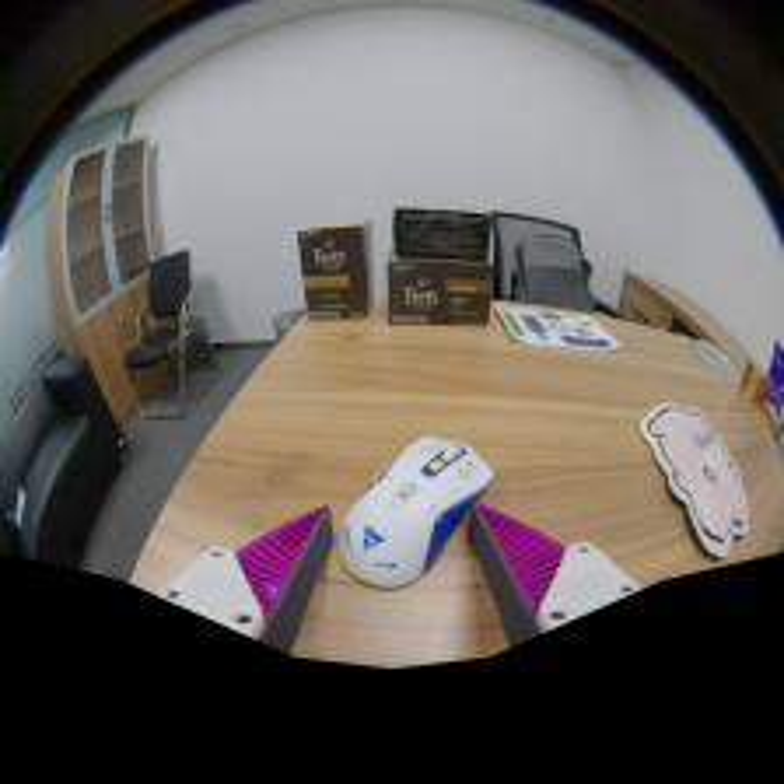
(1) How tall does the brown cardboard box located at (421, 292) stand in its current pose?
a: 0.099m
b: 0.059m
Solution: a: 0.099m
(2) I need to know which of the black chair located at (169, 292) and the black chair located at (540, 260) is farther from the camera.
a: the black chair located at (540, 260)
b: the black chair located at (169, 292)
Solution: b: the black chair located at (169, 292)
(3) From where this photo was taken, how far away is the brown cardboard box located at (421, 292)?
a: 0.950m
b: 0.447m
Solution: b: 0.447m
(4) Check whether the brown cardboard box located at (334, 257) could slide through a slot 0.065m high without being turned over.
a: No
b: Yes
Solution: a: No
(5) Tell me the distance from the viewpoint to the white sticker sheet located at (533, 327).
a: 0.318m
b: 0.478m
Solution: b: 0.478m
